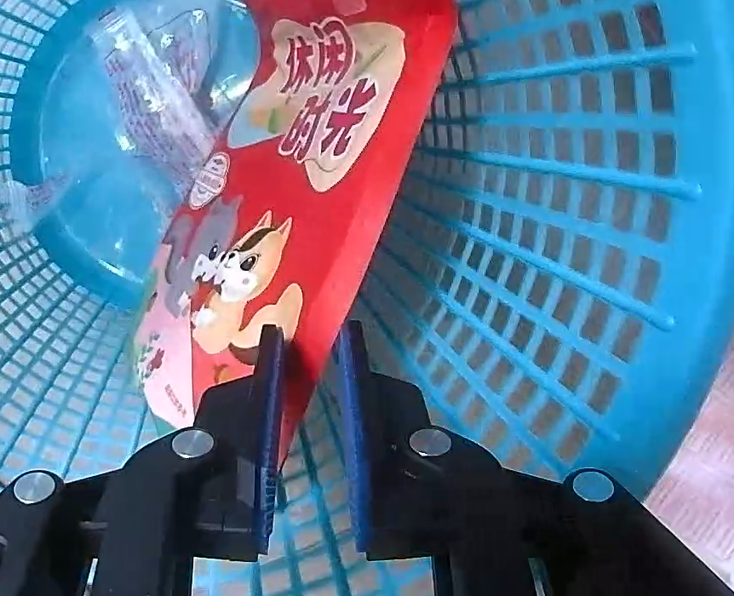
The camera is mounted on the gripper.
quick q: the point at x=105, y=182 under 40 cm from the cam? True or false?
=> True.
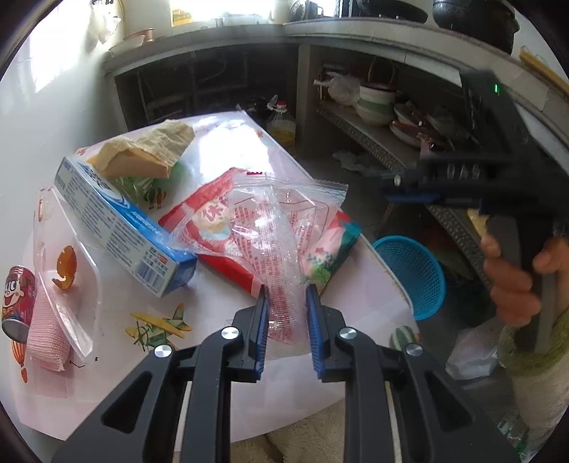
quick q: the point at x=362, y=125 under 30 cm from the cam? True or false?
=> False.
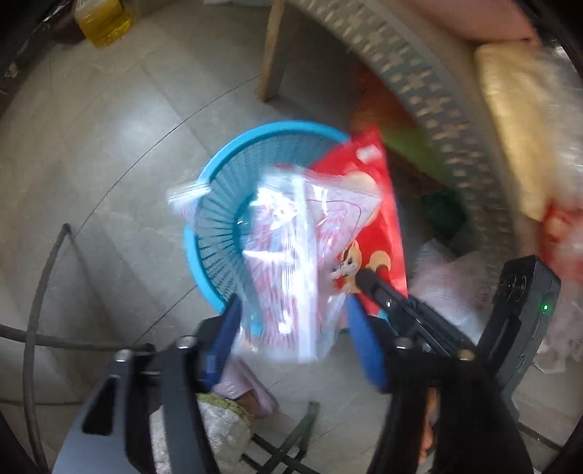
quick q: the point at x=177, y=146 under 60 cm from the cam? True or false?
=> True.
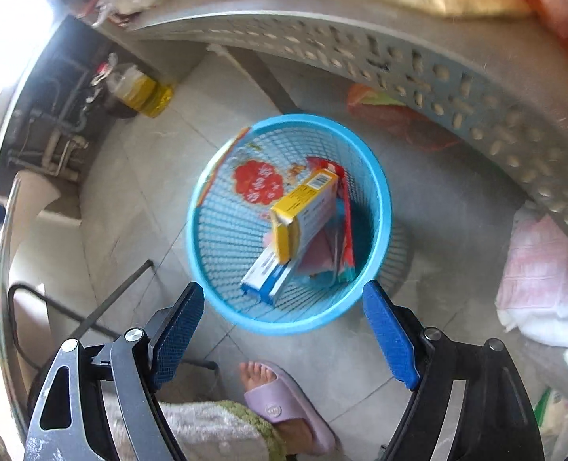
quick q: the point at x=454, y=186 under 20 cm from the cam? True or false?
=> False.
